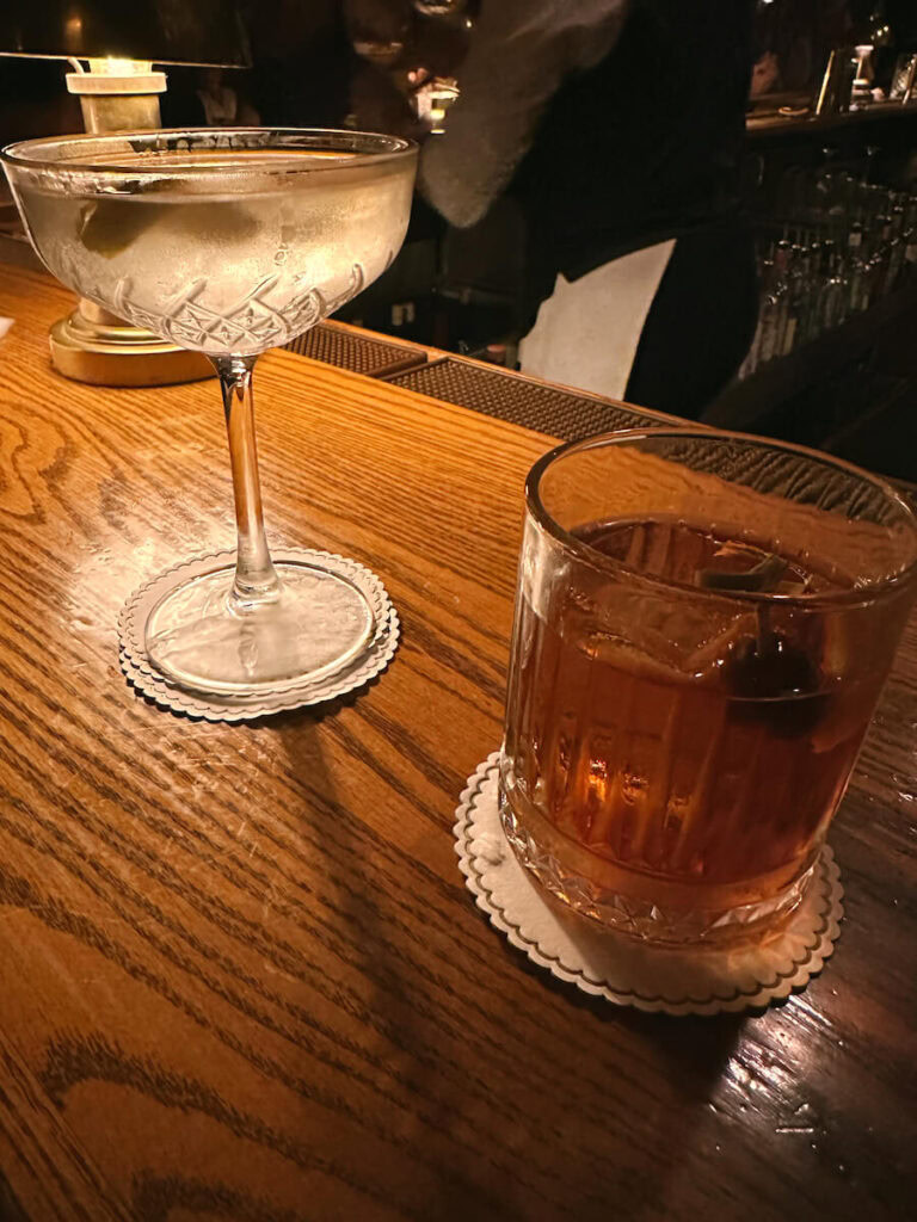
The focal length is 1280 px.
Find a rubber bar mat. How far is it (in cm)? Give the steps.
Location: (521, 399)
Endpoints: (392, 374), (663, 423)
Span in the image = √((663 - 392)² + (423 - 374)²) = 275 px
Physical span ≈ 13.8 cm
Distance from the camera = focal length · physical span / span in the image = 1280 · 13.8 / 275 = 64.2 cm
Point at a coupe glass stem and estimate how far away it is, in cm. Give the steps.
Location: (245, 489)
Endpoints: (233, 357), (254, 609)
Span in the image = √((254 - 233)² + (609 - 357)²) = 253 px
Physical span ≈ 8.1 cm
Distance from the camera = focal length · physical span / span in the image = 1280 · 8.1 / 253 = 41.0 cm
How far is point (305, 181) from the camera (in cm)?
33.6
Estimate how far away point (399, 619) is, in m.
0.42
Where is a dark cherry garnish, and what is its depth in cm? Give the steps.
Location: (775, 683)
Endpoints: (737, 641), (813, 726)
Span in the image = √((813 - 737)² + (726 - 641)²) = 114 px
Physical span ≈ 2.5 cm
Distance from the camera = focal length · physical span / span in the image = 1280 · 2.5 / 114 = 28.1 cm
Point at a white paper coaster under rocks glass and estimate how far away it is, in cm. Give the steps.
Location: (626, 954)
Endpoints: (465, 876), (806, 982)
Span in the image = √((806 - 465)² + (982 - 876)²) = 357 px
Physical span ≈ 8.5 cm
Distance from the camera = focal length · physical span / span in the image = 1280 · 8.5 / 357 = 30.5 cm
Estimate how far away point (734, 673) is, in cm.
28.2
